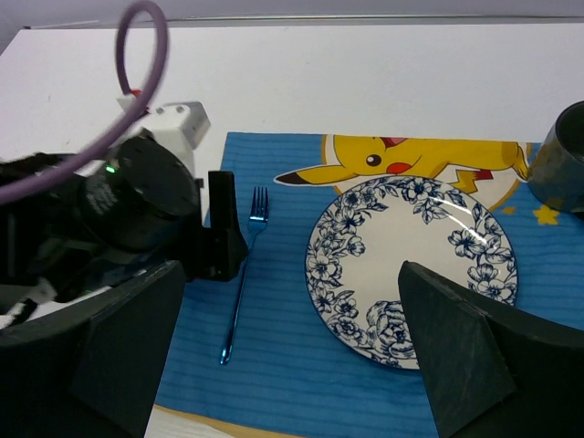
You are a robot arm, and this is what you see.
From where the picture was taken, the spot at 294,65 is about 57.5 centimetres away.
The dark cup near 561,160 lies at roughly 34.7 centimetres from the camera.
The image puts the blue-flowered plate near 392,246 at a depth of 40.4 centimetres.
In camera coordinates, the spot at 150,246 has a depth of 22.0 centimetres.
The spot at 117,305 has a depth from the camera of 9.5 centimetres.
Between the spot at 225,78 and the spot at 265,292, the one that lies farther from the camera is the spot at 225,78.
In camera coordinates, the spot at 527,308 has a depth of 35.2 centimetres.
